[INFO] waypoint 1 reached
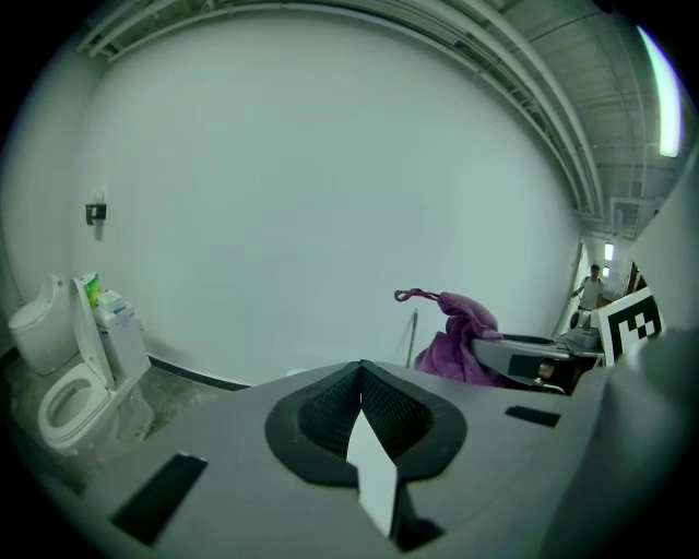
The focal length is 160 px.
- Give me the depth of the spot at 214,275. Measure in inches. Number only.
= 27.1
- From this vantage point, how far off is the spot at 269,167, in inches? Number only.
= 23.9
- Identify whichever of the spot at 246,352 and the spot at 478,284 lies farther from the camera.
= spot at 478,284
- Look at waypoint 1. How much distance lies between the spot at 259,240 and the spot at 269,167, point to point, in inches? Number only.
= 13.3
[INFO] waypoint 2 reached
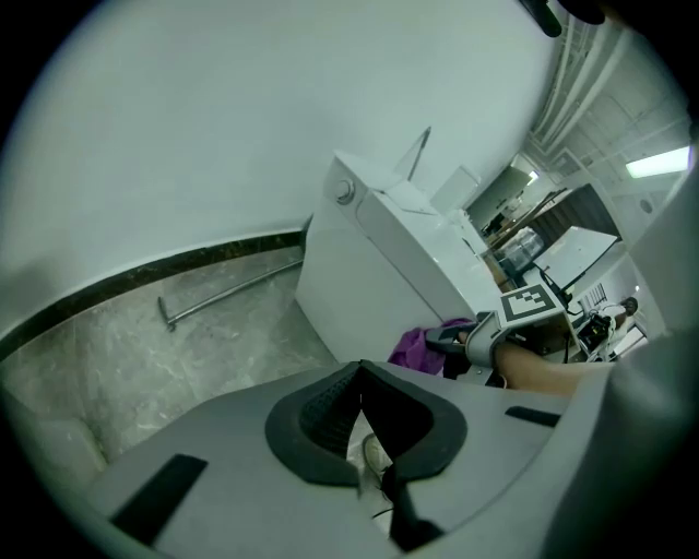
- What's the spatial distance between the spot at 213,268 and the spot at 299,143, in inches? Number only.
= 21.0
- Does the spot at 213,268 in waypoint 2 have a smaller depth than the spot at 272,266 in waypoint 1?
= Yes.
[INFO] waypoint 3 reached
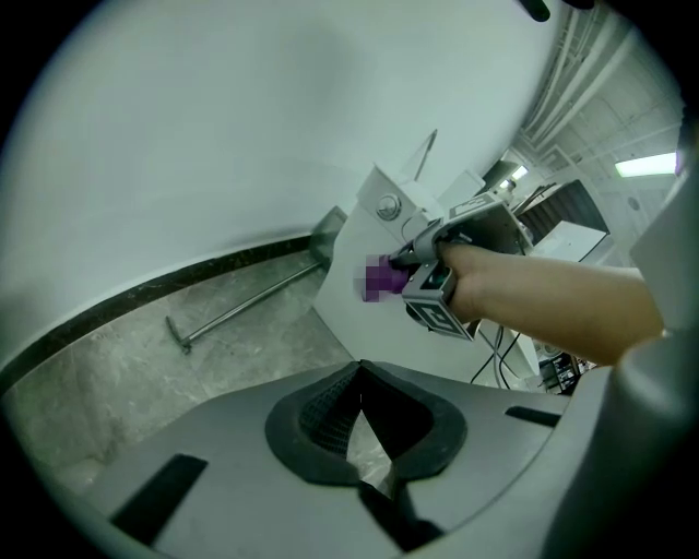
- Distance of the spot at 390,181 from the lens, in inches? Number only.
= 10.6
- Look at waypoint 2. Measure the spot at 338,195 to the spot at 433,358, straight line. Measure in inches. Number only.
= 12.8
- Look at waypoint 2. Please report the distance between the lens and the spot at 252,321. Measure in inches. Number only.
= 19.6
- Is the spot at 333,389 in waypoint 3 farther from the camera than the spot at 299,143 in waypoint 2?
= No.
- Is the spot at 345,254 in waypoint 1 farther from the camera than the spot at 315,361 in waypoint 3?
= Yes.
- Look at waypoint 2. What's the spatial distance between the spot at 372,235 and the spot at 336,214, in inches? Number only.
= 3.8
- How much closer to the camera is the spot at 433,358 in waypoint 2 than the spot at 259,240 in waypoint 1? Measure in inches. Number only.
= 19.0
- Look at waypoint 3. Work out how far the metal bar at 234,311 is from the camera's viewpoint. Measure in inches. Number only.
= 17.9
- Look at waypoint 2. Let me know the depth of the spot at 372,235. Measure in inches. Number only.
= 11.1
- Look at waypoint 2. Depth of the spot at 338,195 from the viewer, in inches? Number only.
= 11.9
